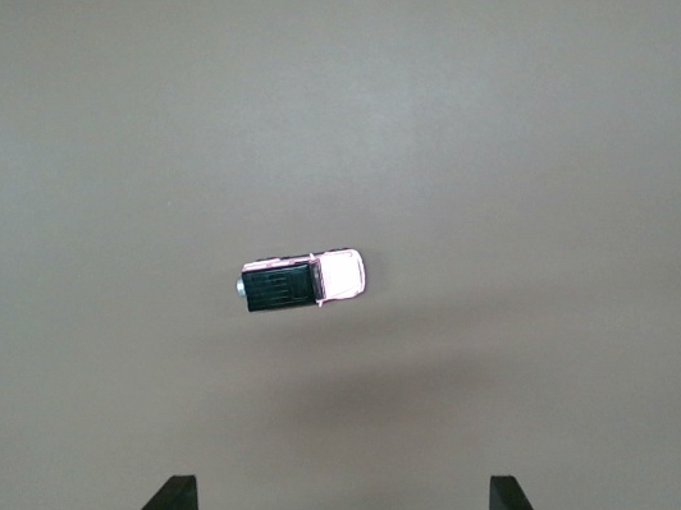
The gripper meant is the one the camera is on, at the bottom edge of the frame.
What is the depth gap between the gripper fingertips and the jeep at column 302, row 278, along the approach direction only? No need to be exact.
about 35 centimetres
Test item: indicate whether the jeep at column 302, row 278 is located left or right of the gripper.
left
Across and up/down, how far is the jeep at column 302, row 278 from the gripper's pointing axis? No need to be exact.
left: 6 centimetres and up: 5 centimetres
